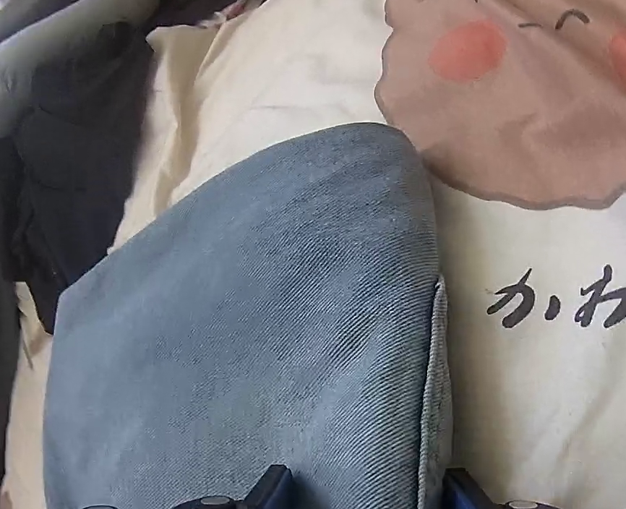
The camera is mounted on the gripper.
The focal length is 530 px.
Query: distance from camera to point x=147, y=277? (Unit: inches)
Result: 9.5
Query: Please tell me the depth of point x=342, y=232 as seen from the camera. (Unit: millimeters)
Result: 175
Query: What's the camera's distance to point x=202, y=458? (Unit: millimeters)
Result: 156
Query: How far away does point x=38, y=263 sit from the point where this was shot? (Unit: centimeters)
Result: 47.5
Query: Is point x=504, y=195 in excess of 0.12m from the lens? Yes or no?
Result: Yes
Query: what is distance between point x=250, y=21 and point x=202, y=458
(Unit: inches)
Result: 14.9
